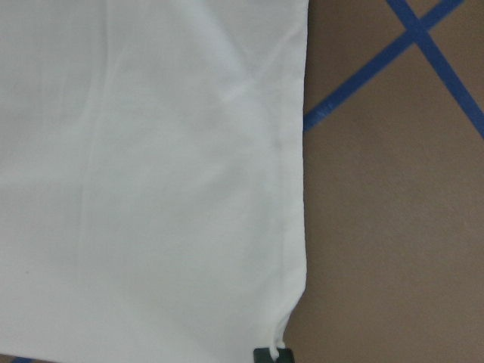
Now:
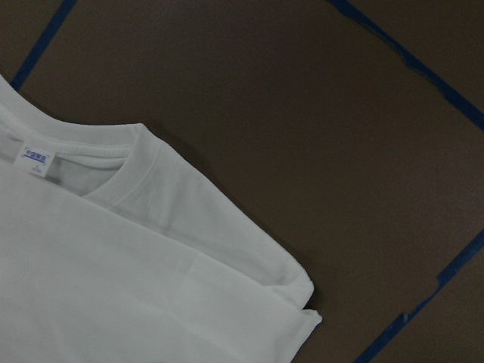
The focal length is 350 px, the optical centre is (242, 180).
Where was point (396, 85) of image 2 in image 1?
out of view
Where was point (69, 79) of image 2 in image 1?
out of view
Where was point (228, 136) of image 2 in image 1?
out of view
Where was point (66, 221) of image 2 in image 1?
out of view
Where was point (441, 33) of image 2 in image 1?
out of view
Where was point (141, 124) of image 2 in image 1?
out of view
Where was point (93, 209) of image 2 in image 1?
out of view
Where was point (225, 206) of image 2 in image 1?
out of view
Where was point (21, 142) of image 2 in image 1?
out of view
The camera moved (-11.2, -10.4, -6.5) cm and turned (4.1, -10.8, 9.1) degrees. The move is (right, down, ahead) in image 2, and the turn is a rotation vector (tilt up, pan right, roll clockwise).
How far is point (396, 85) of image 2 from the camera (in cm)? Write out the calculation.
In image 1: out of view, so can't triangulate
Depth by eye ≈ 28.4 cm
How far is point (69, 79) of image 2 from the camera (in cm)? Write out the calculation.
In image 1: out of view, so can't triangulate
Depth by eye ≈ 30.7 cm
